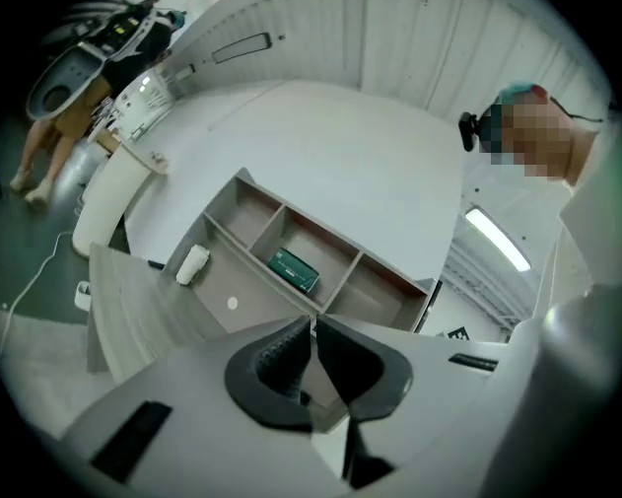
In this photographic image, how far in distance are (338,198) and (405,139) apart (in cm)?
70.8

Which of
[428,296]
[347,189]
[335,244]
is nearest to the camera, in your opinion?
[428,296]

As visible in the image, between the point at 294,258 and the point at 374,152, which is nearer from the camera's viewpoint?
the point at 294,258

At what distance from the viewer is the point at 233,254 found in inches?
26.06

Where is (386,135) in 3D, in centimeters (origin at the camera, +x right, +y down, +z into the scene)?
(50.7, -76.2, 78.8)

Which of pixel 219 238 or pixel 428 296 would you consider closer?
pixel 428 296

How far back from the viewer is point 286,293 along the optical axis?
1.906 feet

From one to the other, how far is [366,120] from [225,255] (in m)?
1.291

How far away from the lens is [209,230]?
64.5 cm

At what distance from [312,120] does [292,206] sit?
899 millimetres

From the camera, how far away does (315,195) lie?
2.322ft

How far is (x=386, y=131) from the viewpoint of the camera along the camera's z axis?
0.800m

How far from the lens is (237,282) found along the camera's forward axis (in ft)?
2.051

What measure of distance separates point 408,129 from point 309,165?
2.708 ft

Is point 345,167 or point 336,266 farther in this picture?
point 345,167

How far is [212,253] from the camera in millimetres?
679

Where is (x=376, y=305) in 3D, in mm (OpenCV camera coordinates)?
(249, 217, 525)

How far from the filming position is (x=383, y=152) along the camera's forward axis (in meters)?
0.745

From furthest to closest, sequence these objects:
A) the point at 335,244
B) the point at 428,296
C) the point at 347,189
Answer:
the point at 347,189 > the point at 335,244 > the point at 428,296

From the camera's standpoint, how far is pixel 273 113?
1.018 meters

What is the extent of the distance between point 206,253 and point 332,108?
1.389 m

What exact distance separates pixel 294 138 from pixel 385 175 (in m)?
0.644

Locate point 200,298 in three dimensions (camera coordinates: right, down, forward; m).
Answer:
(-0.549, 0.246, 0.627)
